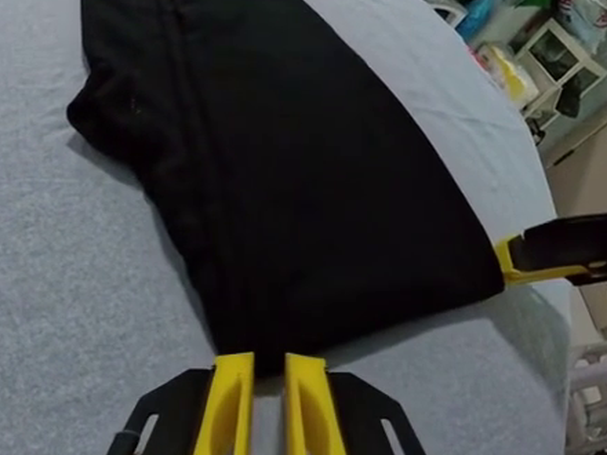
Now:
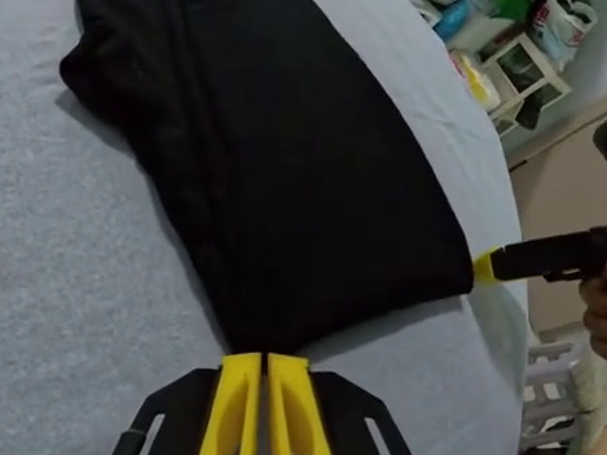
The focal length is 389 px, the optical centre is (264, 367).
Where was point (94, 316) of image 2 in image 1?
[108, 341]
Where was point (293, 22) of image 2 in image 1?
[295, 38]
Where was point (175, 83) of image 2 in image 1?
[177, 114]
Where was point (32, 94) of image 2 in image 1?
[47, 139]
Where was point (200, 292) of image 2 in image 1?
[208, 313]
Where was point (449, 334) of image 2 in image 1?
[478, 338]
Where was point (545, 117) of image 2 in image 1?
[586, 104]
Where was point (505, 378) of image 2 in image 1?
[544, 382]
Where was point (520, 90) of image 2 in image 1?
[557, 78]
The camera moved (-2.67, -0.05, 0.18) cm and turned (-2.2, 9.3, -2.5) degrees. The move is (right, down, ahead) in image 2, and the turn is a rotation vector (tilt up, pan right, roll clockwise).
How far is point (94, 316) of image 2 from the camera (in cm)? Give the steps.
Same point in image 1: (108, 341)
Lens distortion: too large to triangulate
Estimated depth: about 15.8 cm
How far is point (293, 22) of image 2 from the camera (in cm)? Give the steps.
Same point in image 1: (295, 38)
Lens distortion: too large to triangulate
Estimated depth: about 24.6 cm
